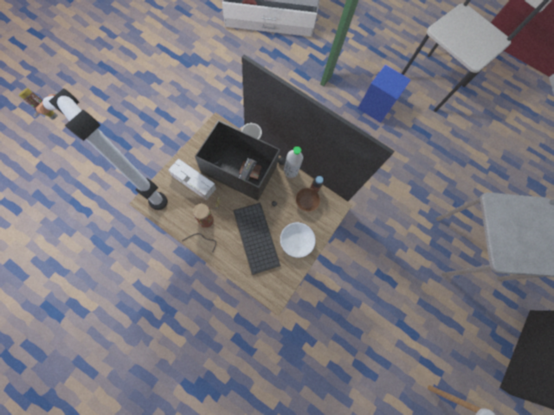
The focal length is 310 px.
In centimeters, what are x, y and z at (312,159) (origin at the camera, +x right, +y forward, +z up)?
(20.9, 183.1, 28.7)

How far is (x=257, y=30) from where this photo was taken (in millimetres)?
2501

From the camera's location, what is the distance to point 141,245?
1.908 metres

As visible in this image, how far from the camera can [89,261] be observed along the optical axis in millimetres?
1856

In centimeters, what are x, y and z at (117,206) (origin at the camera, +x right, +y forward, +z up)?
(-102.6, 197.1, 0.8)

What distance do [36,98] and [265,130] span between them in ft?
3.677

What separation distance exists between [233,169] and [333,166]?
60.8 centimetres

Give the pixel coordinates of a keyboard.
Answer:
(256, 239)

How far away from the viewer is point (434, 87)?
2.469m

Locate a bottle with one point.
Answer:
(293,162)

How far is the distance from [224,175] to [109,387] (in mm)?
1356

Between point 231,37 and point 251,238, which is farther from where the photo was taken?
point 231,37

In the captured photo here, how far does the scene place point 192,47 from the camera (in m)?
2.399

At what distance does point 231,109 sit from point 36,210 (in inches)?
56.13

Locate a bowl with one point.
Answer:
[307, 200]

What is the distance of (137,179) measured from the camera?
43.88 inches

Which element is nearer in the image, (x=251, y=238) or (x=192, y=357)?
(x=251, y=238)

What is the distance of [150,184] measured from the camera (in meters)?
1.193

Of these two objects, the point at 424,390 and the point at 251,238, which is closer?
the point at 251,238

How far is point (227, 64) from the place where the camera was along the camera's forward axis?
237.5cm
